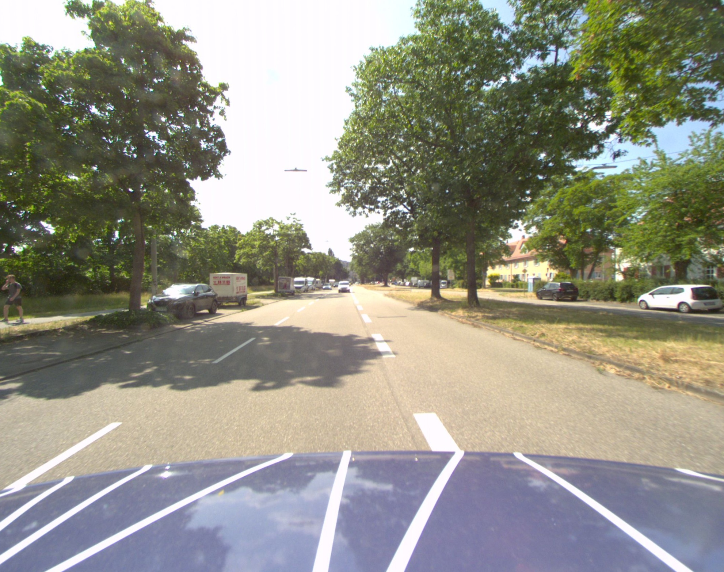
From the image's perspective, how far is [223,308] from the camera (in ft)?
71.6

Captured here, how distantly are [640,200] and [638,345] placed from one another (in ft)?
74.1

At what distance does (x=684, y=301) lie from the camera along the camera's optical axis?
1832cm

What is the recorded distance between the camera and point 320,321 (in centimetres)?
1417

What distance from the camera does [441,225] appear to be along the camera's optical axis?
14021mm

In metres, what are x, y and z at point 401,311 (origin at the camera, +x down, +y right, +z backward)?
(1.39, 2.07, -18.23)

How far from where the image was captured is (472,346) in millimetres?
8526

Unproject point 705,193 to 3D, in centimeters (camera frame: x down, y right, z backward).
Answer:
(-519, 1911, -1953)

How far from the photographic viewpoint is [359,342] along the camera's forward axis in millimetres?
9252

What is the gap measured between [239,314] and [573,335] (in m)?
15.8

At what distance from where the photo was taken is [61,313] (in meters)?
16.4

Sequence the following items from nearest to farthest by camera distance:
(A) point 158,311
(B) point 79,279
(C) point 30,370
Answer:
1. (C) point 30,370
2. (A) point 158,311
3. (B) point 79,279

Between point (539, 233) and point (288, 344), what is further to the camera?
point (539, 233)

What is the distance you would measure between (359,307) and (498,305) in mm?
8202

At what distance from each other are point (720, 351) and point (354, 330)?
342 inches

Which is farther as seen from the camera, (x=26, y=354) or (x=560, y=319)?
(x=560, y=319)

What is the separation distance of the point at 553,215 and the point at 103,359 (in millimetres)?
41815

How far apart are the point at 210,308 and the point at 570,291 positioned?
1094 inches

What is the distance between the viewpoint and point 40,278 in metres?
27.5

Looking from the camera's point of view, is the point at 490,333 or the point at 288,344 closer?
the point at 288,344

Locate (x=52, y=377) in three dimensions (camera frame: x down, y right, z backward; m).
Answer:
(1.80, -6.11, -6.26)

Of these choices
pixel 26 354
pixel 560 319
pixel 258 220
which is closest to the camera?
pixel 26 354

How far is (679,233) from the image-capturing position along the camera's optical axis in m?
20.7
